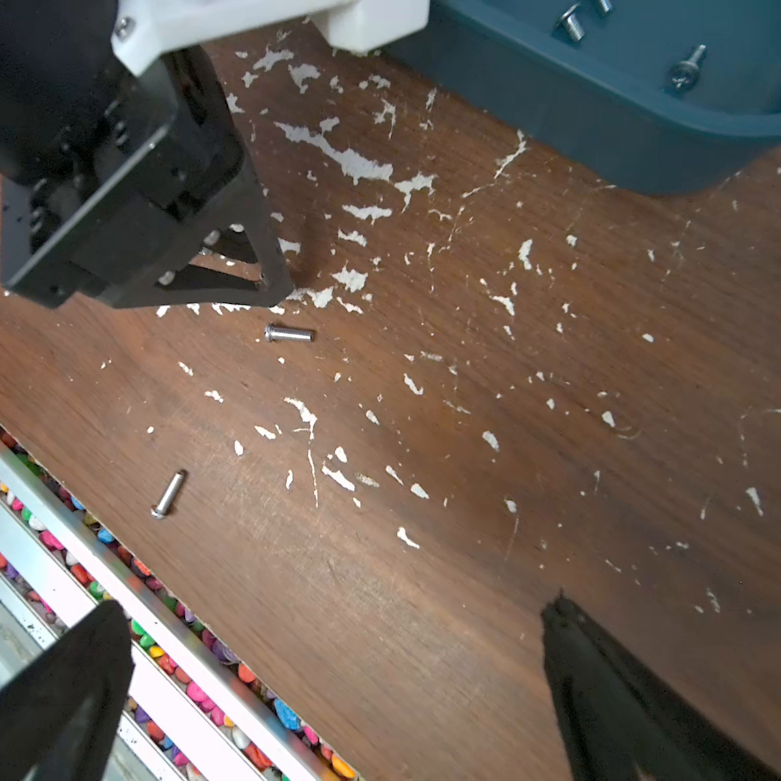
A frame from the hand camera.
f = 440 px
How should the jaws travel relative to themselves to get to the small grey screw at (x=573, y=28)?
4.1 in to the right, 5.2 in up, 6.9 in forward
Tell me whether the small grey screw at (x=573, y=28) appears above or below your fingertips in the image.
above
